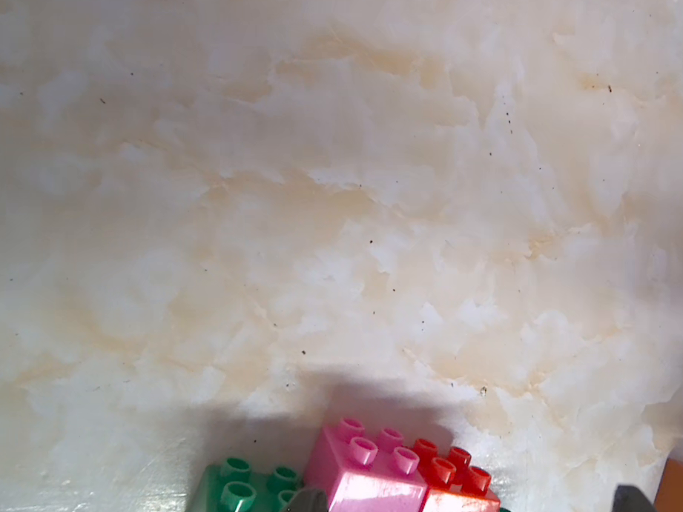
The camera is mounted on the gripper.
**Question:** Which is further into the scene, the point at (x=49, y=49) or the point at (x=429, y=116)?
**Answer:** the point at (x=429, y=116)

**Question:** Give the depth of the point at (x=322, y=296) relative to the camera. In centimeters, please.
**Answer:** about 18.3 centimeters

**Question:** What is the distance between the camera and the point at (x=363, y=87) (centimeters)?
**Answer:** about 17.9 centimeters

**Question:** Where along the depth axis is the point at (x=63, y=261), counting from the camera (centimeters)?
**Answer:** about 16.5 centimeters

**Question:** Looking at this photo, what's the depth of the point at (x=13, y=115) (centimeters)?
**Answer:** about 15.9 centimeters

